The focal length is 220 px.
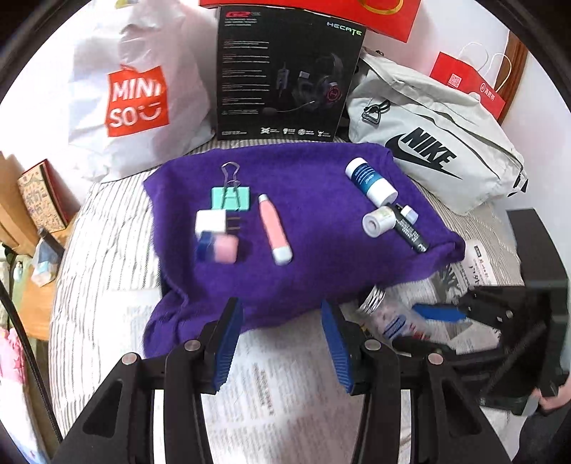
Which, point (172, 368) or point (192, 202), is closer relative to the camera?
point (172, 368)

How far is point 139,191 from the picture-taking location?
25.2 cm

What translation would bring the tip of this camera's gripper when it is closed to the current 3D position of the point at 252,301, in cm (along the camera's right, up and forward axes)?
(-2.6, -1.3, 5.9)

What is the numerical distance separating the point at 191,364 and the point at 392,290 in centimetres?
21.5

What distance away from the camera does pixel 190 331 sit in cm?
13.8

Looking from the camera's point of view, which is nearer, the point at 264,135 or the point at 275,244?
the point at 275,244

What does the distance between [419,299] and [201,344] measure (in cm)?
23.5

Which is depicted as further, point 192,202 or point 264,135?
point 264,135

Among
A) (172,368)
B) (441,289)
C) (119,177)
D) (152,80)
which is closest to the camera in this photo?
(172,368)

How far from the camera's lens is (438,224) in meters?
0.241

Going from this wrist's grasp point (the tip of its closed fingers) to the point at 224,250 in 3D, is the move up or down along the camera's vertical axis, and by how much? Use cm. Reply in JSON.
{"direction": "up", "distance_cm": 3.3}

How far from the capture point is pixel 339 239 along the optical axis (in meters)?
0.238

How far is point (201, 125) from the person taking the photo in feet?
0.934

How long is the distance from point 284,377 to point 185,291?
109 millimetres

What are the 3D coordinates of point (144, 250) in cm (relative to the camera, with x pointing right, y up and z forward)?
(-15.2, -0.3, 20.8)

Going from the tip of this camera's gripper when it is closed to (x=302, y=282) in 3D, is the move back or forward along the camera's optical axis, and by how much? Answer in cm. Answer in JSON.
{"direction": "forward", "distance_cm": 7.5}

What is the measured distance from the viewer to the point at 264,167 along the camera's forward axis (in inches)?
11.02

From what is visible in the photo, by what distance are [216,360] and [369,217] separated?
219 mm

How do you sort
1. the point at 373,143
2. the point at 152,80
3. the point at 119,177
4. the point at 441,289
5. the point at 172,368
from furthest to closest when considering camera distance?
1. the point at 373,143
2. the point at 119,177
3. the point at 441,289
4. the point at 152,80
5. the point at 172,368

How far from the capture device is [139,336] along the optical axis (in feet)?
0.515

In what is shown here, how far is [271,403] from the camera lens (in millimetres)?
147

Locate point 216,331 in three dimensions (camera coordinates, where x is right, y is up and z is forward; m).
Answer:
(-0.028, -0.036, 0.086)

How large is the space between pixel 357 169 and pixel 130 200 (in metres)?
0.313

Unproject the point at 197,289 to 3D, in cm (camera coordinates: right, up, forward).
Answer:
(-7.7, -3.8, 18.5)

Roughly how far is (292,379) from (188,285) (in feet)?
0.398

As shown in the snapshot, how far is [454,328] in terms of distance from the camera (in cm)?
19.5

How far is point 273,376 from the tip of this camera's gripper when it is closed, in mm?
79
